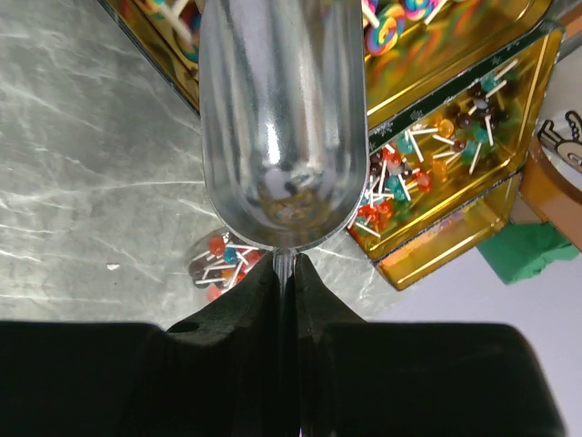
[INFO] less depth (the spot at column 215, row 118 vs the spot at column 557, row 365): spot at column 215, row 118
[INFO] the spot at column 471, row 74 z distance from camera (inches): 7
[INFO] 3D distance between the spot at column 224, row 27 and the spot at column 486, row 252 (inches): 20
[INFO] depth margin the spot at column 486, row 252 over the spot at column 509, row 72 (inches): 10
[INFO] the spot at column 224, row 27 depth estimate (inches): 5
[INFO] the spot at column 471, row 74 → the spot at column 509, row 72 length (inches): 4
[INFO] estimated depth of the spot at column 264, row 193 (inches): 5
